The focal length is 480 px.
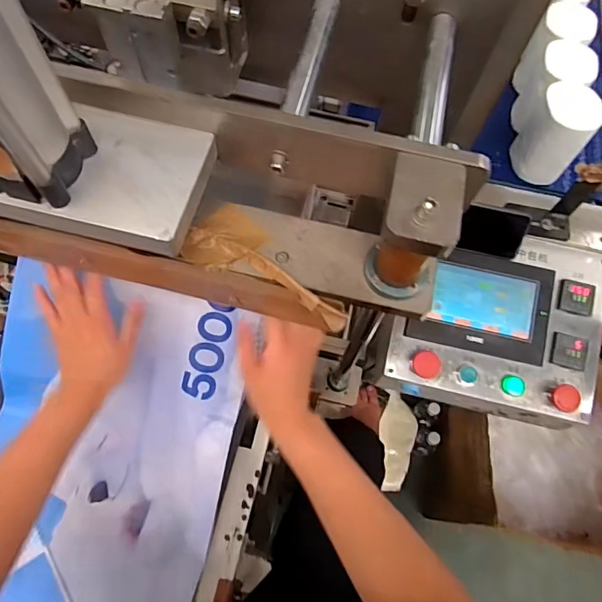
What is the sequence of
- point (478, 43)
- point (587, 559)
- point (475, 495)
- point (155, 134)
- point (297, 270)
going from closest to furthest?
point (155, 134), point (297, 270), point (478, 43), point (475, 495), point (587, 559)

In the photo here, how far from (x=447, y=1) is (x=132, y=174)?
1.088 feet

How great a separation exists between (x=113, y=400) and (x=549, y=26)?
0.877 m

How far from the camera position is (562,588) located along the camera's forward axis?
1.295 meters

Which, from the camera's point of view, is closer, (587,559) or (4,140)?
(4,140)

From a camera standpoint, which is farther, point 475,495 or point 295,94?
point 475,495

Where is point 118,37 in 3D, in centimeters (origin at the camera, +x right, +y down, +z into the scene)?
(-16.5, -23.9, 42.2)

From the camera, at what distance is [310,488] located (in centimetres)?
47.2

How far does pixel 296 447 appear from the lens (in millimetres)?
480

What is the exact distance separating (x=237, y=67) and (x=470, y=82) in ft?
0.814

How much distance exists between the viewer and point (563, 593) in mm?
1295

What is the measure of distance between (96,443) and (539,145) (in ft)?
2.440

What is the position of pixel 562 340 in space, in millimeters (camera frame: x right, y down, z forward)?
(391, 56, 720)

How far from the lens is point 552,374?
2.354ft

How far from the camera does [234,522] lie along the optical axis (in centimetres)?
59.2

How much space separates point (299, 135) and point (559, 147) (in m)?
0.518

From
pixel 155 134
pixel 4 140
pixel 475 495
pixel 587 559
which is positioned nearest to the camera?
pixel 4 140

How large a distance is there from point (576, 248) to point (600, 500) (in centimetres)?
88.7

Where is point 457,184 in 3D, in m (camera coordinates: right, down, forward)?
(0.110, -0.083, 0.334)

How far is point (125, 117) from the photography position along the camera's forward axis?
36.8cm

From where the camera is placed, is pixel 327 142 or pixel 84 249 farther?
pixel 84 249

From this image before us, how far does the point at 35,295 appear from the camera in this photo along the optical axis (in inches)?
21.38

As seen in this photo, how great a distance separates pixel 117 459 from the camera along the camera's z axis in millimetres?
594
